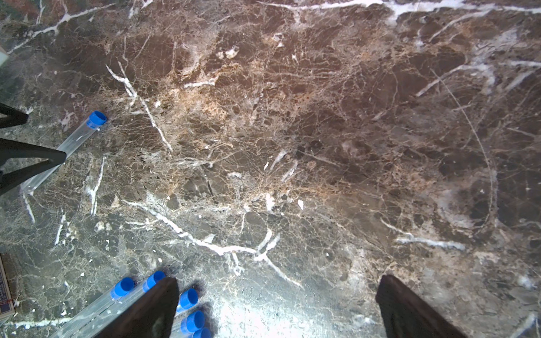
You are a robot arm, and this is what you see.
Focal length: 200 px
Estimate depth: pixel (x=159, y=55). Estimated at 27 cm.
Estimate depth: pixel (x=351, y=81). Estimated at 19 cm.
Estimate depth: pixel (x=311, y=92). Estimated at 20 cm.
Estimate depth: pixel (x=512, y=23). Estimated at 16 cm.
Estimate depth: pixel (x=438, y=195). Estimated at 16 cm.
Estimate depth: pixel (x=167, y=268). Estimated at 23 cm.
